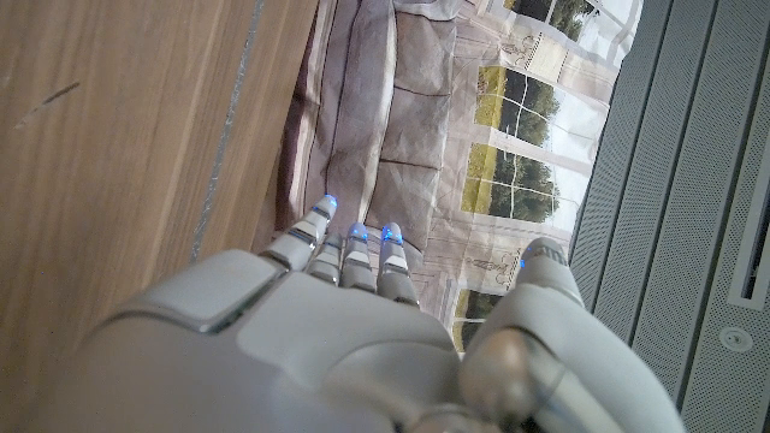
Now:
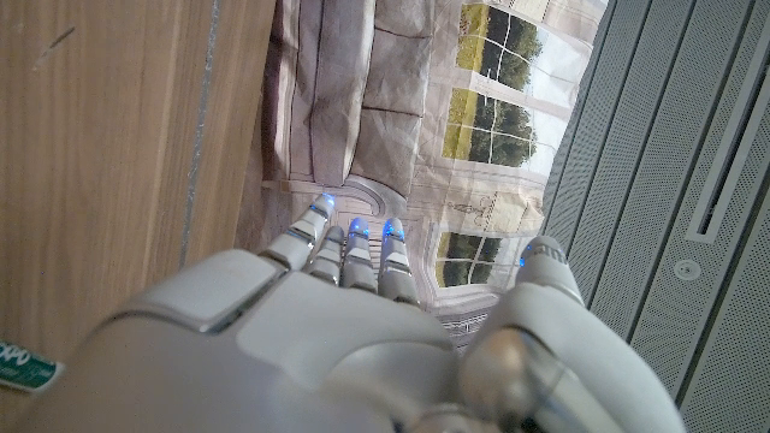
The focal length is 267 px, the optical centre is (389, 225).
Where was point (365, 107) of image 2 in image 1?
[382, 160]
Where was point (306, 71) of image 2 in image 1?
[325, 125]
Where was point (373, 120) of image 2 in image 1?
[390, 173]
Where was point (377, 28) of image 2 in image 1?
[396, 86]
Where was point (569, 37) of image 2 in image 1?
[586, 97]
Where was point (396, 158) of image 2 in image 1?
[413, 210]
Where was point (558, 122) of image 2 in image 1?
[580, 177]
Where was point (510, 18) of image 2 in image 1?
[527, 79]
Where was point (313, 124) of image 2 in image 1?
[329, 175]
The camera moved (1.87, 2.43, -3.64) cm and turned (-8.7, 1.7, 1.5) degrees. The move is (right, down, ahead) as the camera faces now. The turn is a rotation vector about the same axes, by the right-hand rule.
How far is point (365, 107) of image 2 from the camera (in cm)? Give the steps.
Match in image 1: (382, 160)
Lens distortion: small, but non-square pixels can throw off triangulation
Estimated depth ≈ 63.7 cm
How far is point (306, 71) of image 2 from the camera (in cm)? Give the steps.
Match in image 1: (325, 125)
Lens distortion: small, but non-square pixels can throw off triangulation
Estimated depth ≈ 61.5 cm
